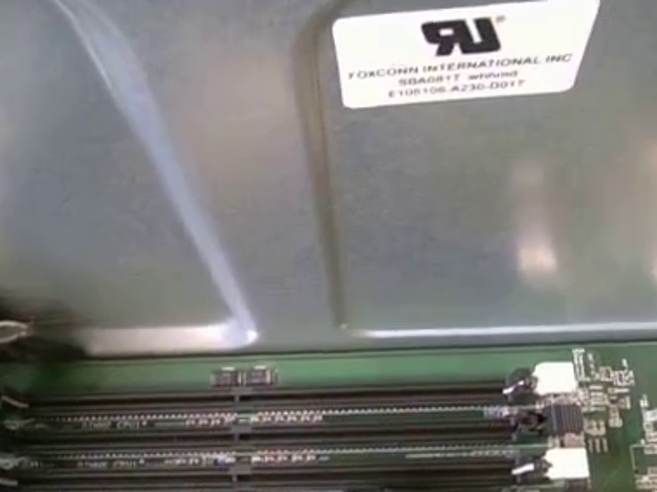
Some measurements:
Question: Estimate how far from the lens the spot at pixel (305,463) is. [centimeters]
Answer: Looks like 17.0 cm.

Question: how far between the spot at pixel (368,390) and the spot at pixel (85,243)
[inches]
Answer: Roughly 3.2 in in a straight line.

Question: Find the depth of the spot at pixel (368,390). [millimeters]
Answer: Approximately 177 mm.

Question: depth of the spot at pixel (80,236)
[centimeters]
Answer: It's roughly 13.4 cm from the lens.

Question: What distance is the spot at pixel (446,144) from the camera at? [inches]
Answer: Estimated at 4.0 in.

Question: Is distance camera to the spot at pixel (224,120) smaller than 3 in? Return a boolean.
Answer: false

